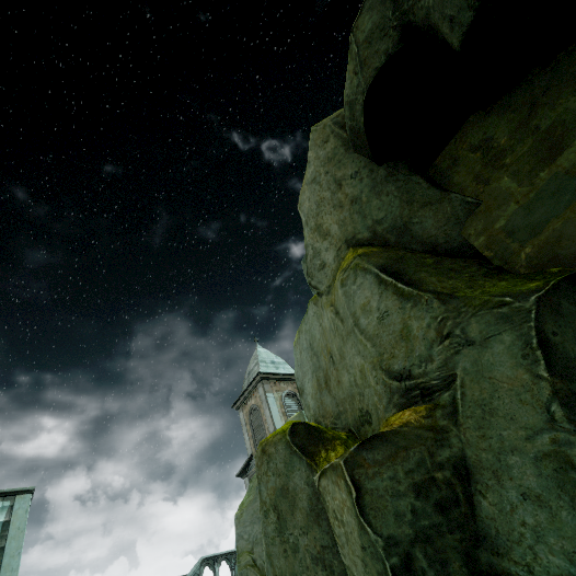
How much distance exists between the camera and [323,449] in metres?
4.30

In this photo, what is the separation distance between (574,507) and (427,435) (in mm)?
940

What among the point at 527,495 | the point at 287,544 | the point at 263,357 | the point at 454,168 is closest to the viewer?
the point at 527,495

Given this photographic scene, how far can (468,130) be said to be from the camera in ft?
14.7

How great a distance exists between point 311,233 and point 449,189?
2.65 meters

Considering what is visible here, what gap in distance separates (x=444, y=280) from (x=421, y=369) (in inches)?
40.0

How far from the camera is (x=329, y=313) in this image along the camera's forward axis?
217 inches

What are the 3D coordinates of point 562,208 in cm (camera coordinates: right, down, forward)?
(265, -77, 352)

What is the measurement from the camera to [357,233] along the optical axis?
547 cm

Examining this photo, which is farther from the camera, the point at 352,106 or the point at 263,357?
the point at 263,357

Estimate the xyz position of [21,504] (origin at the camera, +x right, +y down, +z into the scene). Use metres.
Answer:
(-13.41, 10.84, 17.10)

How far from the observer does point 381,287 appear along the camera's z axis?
412cm

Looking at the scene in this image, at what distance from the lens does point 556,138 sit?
12.0 feet

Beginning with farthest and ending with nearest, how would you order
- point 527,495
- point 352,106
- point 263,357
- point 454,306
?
1. point 263,357
2. point 352,106
3. point 454,306
4. point 527,495

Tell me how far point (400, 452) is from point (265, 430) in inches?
1090

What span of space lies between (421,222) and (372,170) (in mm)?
1214

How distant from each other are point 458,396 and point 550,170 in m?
2.52

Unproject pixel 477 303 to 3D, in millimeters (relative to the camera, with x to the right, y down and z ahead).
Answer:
(1700, 141, 3241)

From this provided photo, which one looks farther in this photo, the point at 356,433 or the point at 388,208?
the point at 388,208

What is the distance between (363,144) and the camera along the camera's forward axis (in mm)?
5245

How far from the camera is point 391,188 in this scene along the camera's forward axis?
200 inches

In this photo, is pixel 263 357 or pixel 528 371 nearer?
pixel 528 371

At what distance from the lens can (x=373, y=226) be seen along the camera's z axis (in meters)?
5.23
